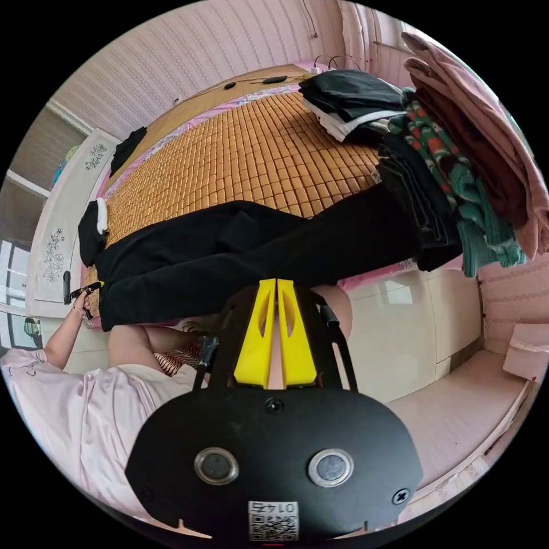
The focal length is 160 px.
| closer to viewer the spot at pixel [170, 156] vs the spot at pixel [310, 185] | The spot at pixel [310, 185] |
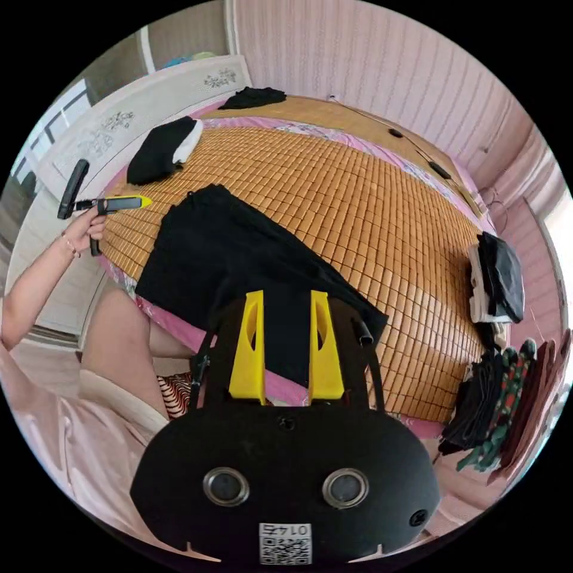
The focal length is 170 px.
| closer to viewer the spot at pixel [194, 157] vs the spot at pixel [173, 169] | The spot at pixel [173, 169] |
